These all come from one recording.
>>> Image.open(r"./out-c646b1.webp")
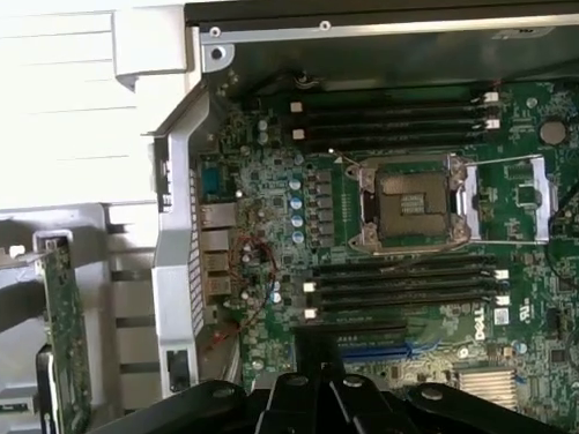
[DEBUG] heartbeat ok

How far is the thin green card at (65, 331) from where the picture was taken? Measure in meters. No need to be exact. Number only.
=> 0.32
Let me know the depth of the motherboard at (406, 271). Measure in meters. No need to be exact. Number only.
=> 0.36
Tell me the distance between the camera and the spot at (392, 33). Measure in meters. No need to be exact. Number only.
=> 0.21
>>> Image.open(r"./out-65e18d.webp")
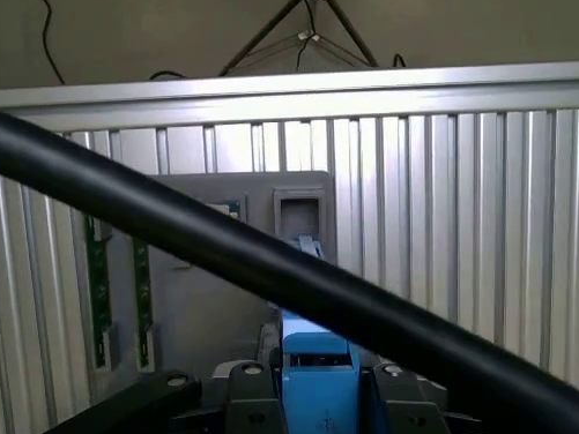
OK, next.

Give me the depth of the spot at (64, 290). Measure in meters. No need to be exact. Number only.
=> 0.39
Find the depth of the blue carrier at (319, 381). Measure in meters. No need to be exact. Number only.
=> 0.11
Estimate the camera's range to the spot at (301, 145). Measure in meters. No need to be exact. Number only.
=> 0.37
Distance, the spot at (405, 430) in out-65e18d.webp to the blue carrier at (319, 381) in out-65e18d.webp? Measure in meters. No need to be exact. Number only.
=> 0.03
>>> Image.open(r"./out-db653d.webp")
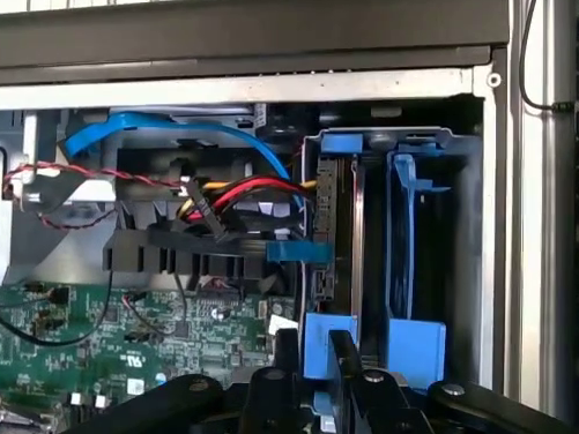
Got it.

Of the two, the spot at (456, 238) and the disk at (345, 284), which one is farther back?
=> spot at (456, 238)
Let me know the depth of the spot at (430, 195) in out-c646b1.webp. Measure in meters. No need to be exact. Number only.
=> 0.36
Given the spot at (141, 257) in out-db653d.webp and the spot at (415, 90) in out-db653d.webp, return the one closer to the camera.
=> spot at (415, 90) in out-db653d.webp
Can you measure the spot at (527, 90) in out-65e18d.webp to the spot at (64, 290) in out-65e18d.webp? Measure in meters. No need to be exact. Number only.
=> 0.42
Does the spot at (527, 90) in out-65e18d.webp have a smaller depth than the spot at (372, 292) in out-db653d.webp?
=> no
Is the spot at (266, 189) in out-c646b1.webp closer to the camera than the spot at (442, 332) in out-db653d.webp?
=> no
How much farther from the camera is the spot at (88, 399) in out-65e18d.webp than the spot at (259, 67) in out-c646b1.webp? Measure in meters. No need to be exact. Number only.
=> 0.14
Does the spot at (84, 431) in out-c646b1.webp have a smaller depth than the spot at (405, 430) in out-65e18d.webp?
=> no
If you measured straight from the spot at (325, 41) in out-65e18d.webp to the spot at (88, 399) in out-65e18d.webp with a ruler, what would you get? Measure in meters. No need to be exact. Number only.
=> 0.97
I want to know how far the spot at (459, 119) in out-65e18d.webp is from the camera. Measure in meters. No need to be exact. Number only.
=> 0.37
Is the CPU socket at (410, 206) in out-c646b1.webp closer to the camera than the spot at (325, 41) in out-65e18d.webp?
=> yes
